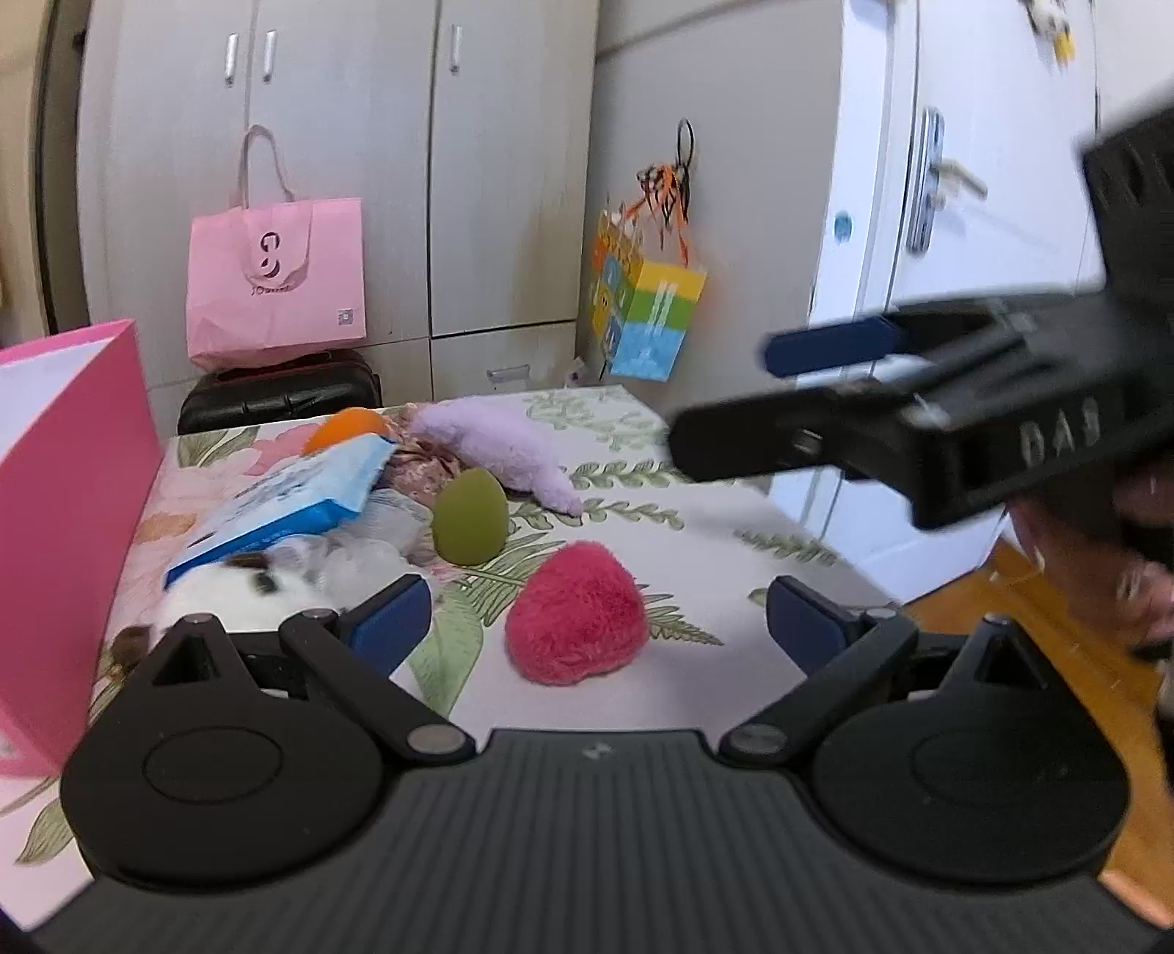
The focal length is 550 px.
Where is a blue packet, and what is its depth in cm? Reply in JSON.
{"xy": [320, 492], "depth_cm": 20.7}
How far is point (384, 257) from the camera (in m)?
0.939
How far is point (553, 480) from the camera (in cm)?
31.4
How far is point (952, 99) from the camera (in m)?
0.542
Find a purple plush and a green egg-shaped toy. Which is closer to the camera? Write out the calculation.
Purple plush: at (491, 435), depth ≈ 29.6 cm
Green egg-shaped toy: at (470, 511), depth ≈ 26.5 cm
Depths: 26.5 < 29.6
Closer to the camera: green egg-shaped toy
